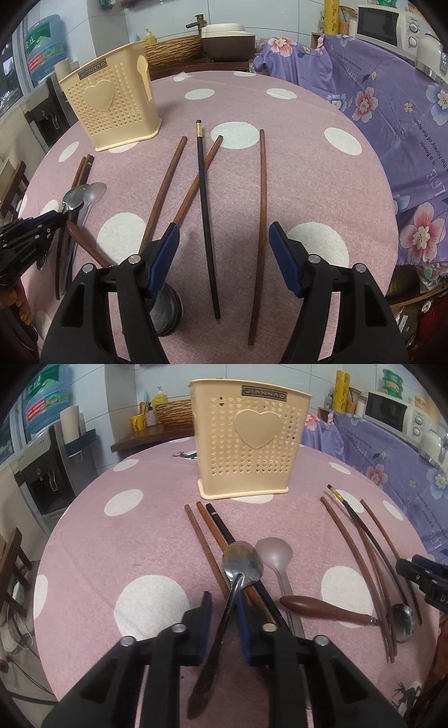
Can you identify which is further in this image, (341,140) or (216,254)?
(341,140)

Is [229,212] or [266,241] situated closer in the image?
[266,241]

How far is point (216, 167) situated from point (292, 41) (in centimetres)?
74.6

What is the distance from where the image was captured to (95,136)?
0.755 ft

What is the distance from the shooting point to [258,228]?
148 mm

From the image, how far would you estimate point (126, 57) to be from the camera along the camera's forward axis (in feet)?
0.488

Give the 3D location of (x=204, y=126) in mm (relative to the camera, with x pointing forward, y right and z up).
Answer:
(259, -31, 84)

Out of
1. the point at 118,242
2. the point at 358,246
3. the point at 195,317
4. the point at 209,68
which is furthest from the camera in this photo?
the point at 209,68

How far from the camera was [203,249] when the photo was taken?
0.139m

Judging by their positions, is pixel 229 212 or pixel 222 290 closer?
pixel 222 290

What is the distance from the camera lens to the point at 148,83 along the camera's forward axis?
0.220 m

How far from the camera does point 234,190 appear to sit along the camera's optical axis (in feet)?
0.582

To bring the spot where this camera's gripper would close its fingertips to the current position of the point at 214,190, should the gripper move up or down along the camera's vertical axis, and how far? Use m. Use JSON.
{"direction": "up", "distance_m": 0.027}

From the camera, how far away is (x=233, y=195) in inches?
6.85

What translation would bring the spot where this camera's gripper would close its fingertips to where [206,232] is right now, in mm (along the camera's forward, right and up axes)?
(18, -17, -9)

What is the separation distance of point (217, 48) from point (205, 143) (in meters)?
0.597

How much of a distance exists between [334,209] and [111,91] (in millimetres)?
315

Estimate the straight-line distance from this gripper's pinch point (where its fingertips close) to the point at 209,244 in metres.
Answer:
0.025

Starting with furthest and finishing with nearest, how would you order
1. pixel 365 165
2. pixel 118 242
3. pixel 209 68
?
pixel 209 68, pixel 365 165, pixel 118 242

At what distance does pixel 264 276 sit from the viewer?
0.392ft

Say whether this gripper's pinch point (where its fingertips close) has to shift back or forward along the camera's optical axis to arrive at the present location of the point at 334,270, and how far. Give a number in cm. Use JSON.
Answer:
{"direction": "back", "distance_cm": 6.4}

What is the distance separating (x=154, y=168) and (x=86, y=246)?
13.0cm

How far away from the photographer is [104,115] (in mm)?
205

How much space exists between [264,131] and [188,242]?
180 millimetres

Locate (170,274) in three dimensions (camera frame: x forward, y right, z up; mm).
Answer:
(125, -45, -79)

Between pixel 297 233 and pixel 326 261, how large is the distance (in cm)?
7.5

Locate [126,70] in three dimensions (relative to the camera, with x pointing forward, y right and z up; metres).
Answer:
(0.162, -0.128, 0.144)
